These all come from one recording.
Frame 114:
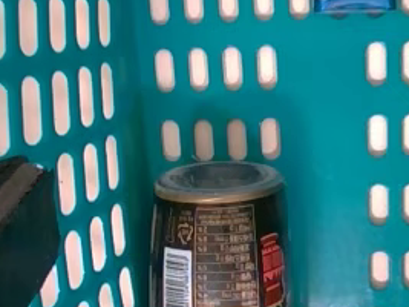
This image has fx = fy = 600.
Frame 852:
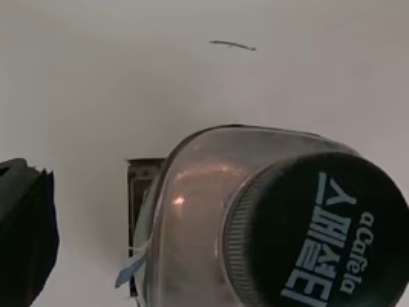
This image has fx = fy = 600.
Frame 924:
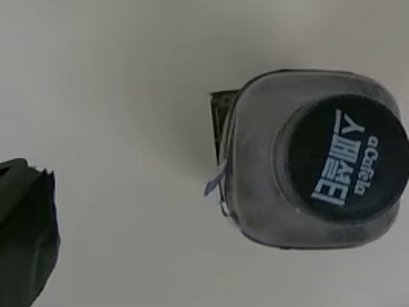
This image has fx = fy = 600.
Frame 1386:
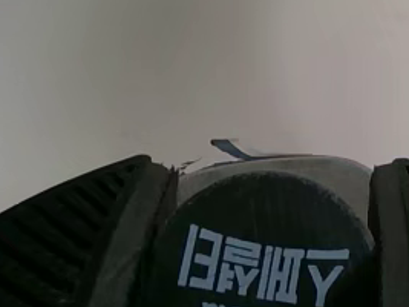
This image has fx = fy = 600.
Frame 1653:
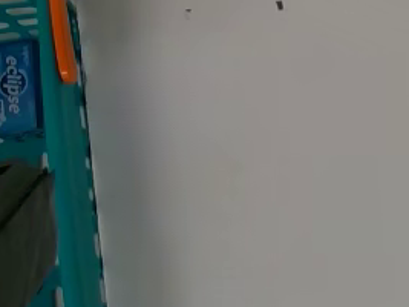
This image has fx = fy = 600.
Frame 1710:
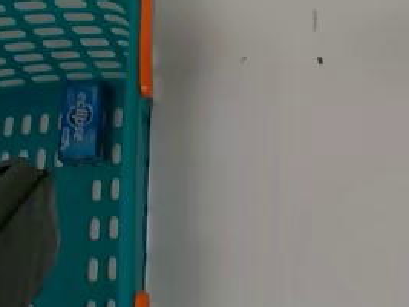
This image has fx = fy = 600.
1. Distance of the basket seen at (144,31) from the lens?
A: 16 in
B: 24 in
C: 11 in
A
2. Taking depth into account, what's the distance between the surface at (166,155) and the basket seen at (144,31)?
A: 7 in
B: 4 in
B
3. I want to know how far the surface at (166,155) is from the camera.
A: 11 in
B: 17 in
B
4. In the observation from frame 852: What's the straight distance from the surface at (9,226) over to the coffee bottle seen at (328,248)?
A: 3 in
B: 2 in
B
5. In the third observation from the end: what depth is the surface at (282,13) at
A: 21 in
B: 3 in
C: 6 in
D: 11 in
D
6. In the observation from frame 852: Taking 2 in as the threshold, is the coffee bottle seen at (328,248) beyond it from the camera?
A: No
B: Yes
B
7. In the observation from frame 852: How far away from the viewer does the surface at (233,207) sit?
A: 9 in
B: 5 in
B
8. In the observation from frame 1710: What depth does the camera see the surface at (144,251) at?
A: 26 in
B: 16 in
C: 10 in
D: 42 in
B
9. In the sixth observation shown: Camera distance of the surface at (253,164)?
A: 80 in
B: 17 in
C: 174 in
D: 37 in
B
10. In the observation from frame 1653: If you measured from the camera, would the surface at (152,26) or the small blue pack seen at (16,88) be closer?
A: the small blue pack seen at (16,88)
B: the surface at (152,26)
B
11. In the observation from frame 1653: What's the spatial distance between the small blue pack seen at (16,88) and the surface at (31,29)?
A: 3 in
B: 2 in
B
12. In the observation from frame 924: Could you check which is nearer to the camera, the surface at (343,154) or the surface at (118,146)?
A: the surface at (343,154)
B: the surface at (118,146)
A
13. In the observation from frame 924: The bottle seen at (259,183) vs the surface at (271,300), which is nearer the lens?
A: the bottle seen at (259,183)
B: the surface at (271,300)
A
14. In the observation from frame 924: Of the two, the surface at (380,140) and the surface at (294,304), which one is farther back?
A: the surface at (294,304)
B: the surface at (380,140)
A
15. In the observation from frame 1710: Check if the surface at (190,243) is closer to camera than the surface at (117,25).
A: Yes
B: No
A
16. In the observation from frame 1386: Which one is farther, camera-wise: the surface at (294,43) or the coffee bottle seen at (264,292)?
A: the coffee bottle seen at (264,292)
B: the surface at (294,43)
B
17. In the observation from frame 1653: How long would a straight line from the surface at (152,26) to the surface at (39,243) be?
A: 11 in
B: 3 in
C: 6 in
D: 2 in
A
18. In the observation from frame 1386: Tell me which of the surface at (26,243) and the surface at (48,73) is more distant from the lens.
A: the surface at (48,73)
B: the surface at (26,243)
A
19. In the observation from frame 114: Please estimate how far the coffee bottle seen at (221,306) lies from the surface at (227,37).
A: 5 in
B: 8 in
A
